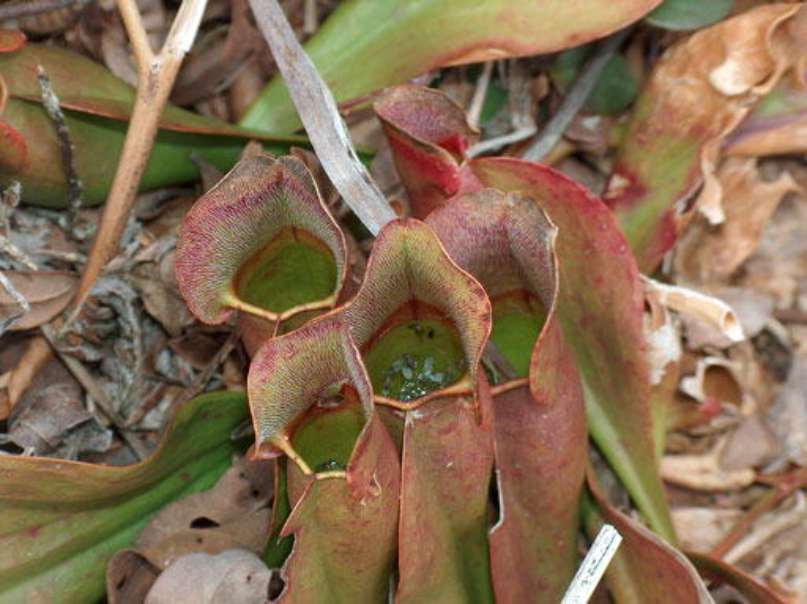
### Do you know how wide the curled dry leaf @ (736, 224) is?
~2.6 cm

### Quick one: depth of the thin stick @ (63, 147)?
~41.6 cm

### Looking at this picture, how long is the thin stick @ (63, 147)?
~5.8 cm

